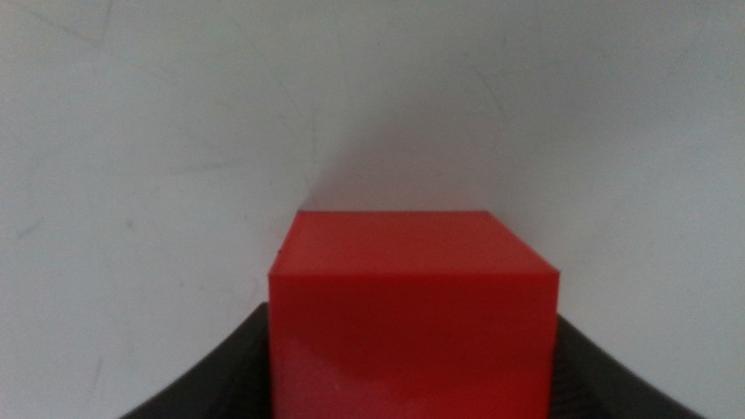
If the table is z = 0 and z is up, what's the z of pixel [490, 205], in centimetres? 0.0
